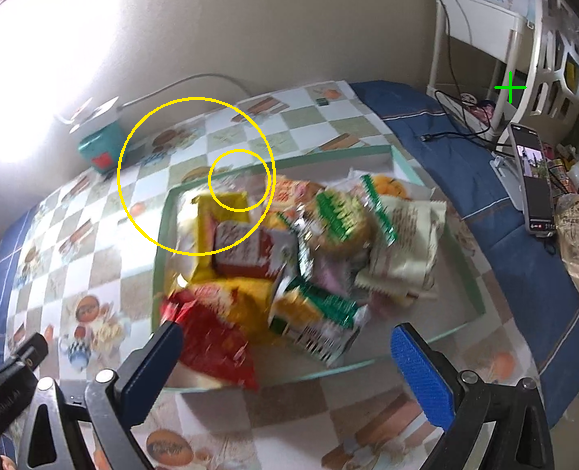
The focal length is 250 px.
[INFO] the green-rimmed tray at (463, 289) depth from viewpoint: 193 millimetres
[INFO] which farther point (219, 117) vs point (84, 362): Point (219, 117)
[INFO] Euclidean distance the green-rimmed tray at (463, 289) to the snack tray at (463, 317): 27 millimetres
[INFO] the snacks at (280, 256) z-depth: 184 millimetres
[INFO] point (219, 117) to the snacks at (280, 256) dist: 347 millimetres
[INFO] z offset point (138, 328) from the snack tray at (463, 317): 29 millimetres
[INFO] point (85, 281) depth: 254 millimetres
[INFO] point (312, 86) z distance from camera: 423 millimetres
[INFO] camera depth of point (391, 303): 204 millimetres
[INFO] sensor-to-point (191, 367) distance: 136 millimetres
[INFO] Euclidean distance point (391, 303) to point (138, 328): 253 millimetres
